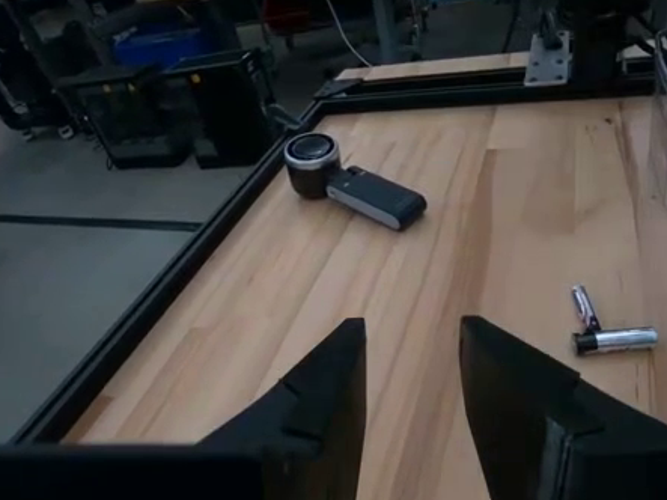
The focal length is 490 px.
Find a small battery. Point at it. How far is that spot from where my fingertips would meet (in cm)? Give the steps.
Where the fingertips would meet: at (405, 341), depth ~ 11.0 cm
Small battery: at (633, 339), depth ~ 30.6 cm
Forward = object depth - fingertip depth = 30.6 - 11.0 = 19.6 cm
Right of the fingertips ~ 16.2 cm
Down from the fingertips ~ 3.4 cm
Total distance = sqrt(forward**2 + right**2 + down**2) = sqrt(19.6**2 + 16.2**2 + 3.4**2) = 25.7 cm
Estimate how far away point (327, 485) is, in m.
0.06
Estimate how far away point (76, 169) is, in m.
3.04
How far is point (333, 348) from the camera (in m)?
0.09
